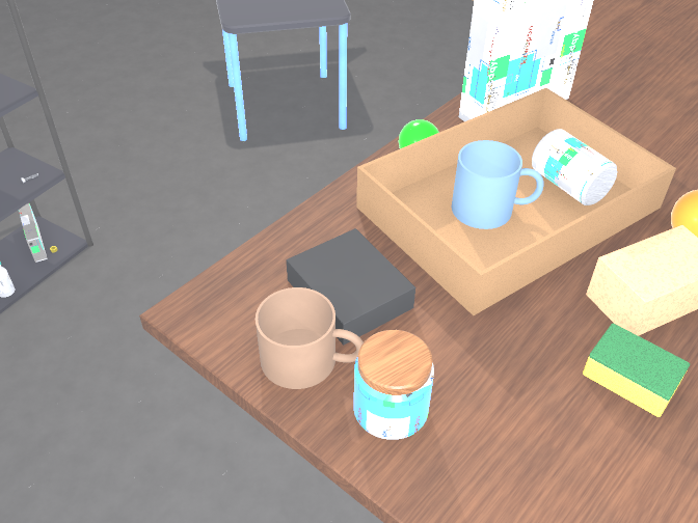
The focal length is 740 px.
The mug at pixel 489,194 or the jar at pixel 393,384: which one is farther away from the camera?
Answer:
The mug, I'd say.
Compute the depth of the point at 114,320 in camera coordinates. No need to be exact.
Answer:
Roughly 215 cm from the viewpoint.
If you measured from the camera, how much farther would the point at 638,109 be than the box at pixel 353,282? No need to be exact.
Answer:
Close to 36 cm.
